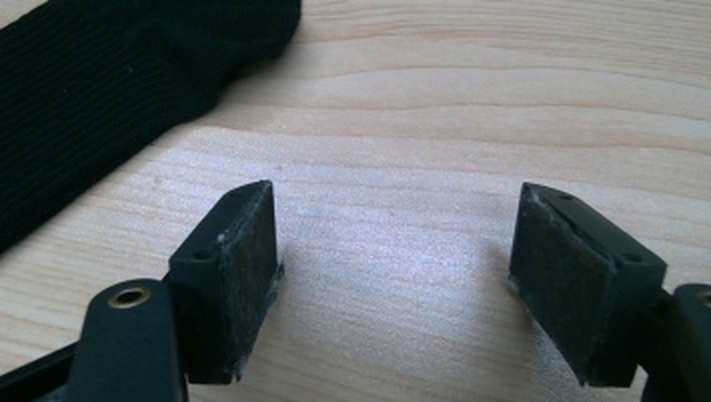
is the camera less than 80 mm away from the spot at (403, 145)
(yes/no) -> no
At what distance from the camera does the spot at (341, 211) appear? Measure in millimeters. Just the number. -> 113
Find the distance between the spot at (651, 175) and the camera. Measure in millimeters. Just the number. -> 118
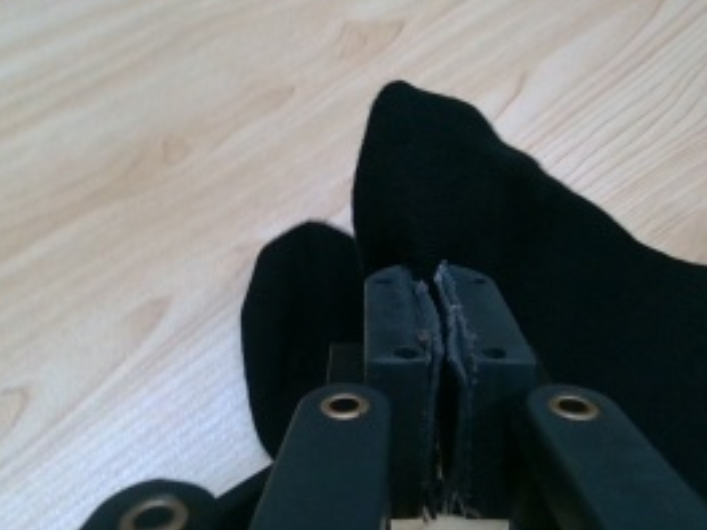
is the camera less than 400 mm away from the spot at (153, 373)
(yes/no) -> yes
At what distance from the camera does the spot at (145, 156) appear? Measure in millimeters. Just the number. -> 234
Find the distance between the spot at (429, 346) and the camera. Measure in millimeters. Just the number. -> 89
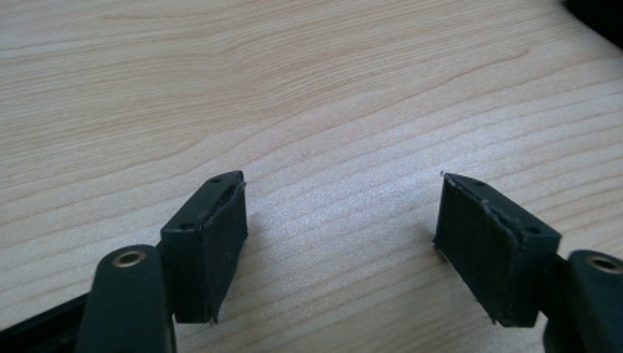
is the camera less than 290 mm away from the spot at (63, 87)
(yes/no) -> yes
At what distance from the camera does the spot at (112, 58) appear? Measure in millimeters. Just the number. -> 150
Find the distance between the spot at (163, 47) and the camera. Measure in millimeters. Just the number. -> 153
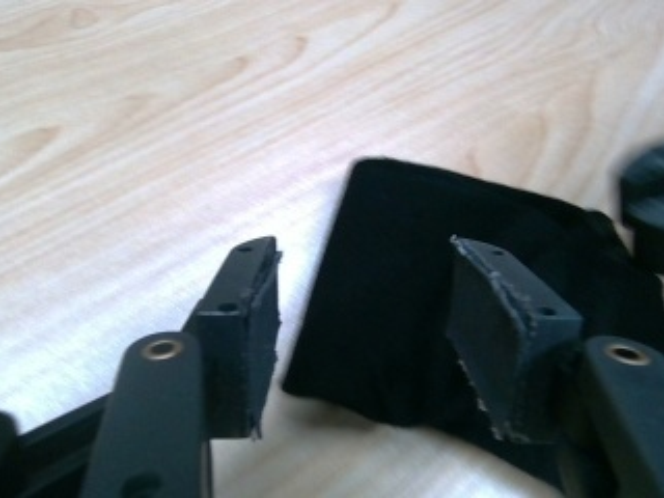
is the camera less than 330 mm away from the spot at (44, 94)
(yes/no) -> yes
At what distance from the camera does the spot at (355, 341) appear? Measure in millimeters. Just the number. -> 135
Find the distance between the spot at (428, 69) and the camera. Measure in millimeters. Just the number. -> 218
